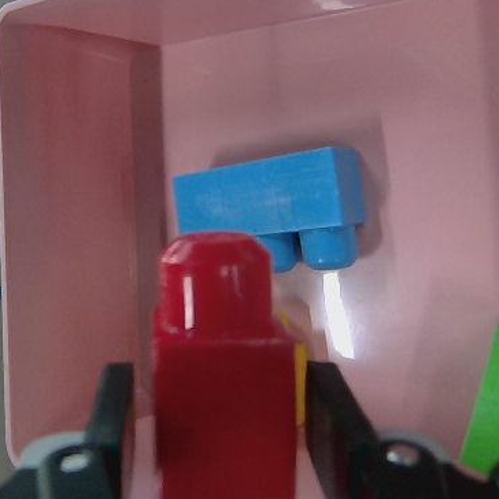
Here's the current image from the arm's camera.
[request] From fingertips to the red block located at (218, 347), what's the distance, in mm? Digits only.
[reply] 29
